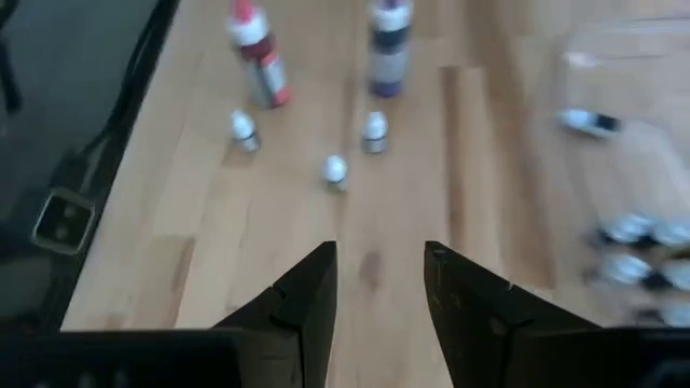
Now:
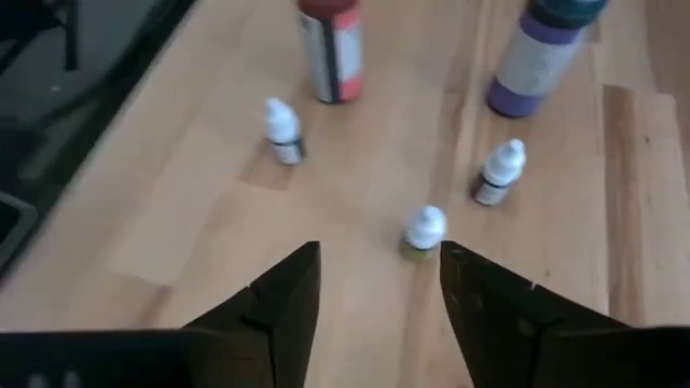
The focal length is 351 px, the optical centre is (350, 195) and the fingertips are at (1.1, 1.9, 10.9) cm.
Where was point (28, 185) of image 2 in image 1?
[86, 195]
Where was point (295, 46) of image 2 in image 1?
[239, 72]
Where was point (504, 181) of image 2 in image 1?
[376, 136]
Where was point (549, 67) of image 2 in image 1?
[393, 66]
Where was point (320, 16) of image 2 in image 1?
[253, 59]
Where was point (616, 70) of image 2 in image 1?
[448, 55]
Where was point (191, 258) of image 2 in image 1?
[202, 219]
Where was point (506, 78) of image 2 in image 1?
[374, 74]
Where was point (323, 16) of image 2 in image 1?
[255, 59]
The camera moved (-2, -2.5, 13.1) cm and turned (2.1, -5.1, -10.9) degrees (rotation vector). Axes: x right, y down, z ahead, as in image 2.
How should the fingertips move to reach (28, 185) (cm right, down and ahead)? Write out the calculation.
In image 1: (86, 195)
Lens distortion: small
Without the rotation = (86, 195) rotated by (-2.1, 5.1, 10.9) degrees = (135, 163)
Disparity in x = 135 - 28 = 107 px
Pixels from centre = 135 - 350 = -215 px
Depth = (focal length · move right - pixels from centre · move ahead) / disparity = (351 · (-2) - (-215) · 13.1) / 107 = (-702 - (-2816.5)) / 107 = 2114.5 / 107 = 19.8 cm
Right of the camera ≈ -18.5 cm
Down from the camera ≈ -0.5 cm
From the fingertips = (right, down, depth) - fingertips = (-18.5, -0.5, 19.8) - (1.1, 1.9, 10.9) = (-19.6, -2.4, 8.9) cm
Would the fingertips close on that exact spot? no
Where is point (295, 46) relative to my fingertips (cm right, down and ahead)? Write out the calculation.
In image 1: (239, 72)
Lens distortion: small
Without the rotation = (239, 72) rotated by (-2.1, 5.1, 10.9) degrees = (296, 73)
Disparity in y = 73 - 46 = 27 px
Pixels from centre = 73 - 195 = -122 px
Depth = (focal length · move down - pixels from centre · move ahead) / disparity = (351 · (-2.5) - (-122) · 13.1) / 27 = (-877.5 - (-1598.2)) / 27 = 720.7 / 27 = 26.7 cm
Right of the camera = (x - centre x) · depth / focal length = (295 - 350) · 26.7 / 351 = -4.2 cm
Down from the camera = (y - centre y) · depth / focal length = (46 - 195) · 26.7 / 351 = -11.3 cm
From the fingertips = (right, down, depth) - fingertips = (-4.2, -11.3, 26.7) - (1.1, 1.9, 10.9) = (-5.3, -13.2, 15.8) cm
Would the fingertips close on that exact spot? no
